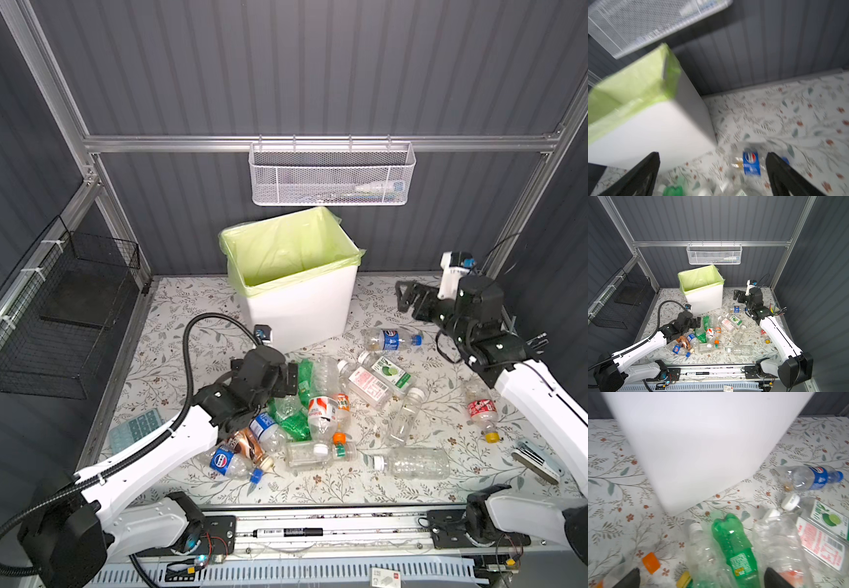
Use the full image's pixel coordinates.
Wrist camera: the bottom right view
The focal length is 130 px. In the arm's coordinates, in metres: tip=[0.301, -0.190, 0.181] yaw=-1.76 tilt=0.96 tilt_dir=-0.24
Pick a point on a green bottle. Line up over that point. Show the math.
Green bottle: pixel (731, 539)
Going straight down, the gripper lands at: (695, 576)
Gap right in the picture ≈ 0.065 m
Gap up in the picture ≈ 0.054 m
Picture right, in the arm's axes = (cos(yaw), sin(yaw)) = (cos(-1.76), sin(-1.76)) = (-0.188, -0.982)
Picture up, in the arm's axes = (-sin(yaw), cos(yaw)) = (0.982, -0.188)
Move = gap right * picture right + gap up * picture up = 0.065 * (-0.188, -0.982) + 0.054 * (0.982, -0.188) = (0.041, -0.074) m
New position = tip + move = (0.301, -0.190) + (0.041, -0.074) = (0.342, -0.264) m
Length of the move = sqrt(0.041^2 + (-0.074)^2) = 0.085 m
Lined up before moving (within 0.02 m)? 0.085 >= 0.02, so no
